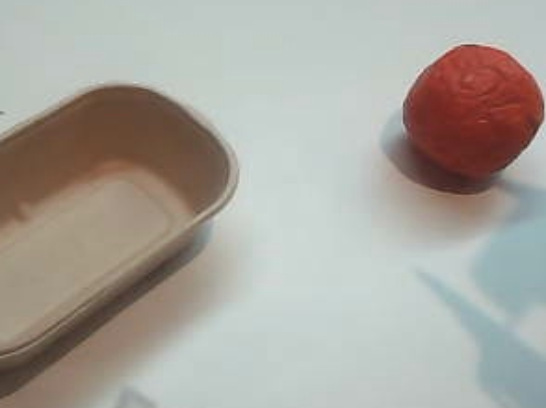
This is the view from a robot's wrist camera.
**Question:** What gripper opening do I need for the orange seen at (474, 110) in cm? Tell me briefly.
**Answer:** 7.4cm

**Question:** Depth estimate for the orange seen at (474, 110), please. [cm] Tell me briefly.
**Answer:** Roughly 46.1cm.

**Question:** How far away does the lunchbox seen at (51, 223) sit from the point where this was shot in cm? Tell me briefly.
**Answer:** Somewhere near 47.1cm.

